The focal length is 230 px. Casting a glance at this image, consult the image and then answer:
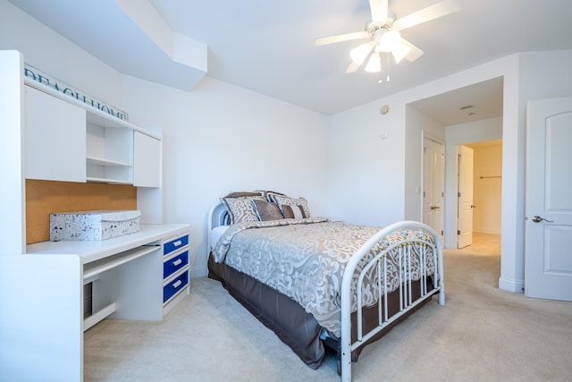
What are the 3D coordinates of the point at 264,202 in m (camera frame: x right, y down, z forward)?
(-0.27, 0.15, 2.90)

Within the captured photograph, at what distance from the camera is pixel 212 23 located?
6.70 feet

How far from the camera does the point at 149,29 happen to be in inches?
72.2

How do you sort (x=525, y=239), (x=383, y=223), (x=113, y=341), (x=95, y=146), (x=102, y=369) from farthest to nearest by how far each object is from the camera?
(x=383, y=223)
(x=525, y=239)
(x=95, y=146)
(x=113, y=341)
(x=102, y=369)

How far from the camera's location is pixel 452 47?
2.37 meters

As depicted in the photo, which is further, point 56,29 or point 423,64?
point 423,64

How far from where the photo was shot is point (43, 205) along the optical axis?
1532 millimetres

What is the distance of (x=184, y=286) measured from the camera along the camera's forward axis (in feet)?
7.52

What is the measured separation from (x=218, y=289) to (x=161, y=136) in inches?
67.7

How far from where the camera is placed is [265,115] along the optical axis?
357 cm

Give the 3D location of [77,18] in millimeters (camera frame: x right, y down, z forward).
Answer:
(-1459, -1206, 1623)

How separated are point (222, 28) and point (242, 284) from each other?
232 cm

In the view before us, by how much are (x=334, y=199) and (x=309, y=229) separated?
7.13 feet

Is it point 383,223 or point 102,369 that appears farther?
point 383,223

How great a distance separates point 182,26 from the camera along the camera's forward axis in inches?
82.0

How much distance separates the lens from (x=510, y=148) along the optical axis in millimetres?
2512

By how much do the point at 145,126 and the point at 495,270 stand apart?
472 centimetres

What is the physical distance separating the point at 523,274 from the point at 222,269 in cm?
318

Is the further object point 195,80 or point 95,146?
point 195,80

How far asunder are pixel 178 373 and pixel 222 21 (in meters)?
2.60

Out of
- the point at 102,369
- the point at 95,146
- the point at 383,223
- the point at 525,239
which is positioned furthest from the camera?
the point at 383,223

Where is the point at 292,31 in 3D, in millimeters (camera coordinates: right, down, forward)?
(61, -1456, 2125)

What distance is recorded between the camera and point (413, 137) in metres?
3.54
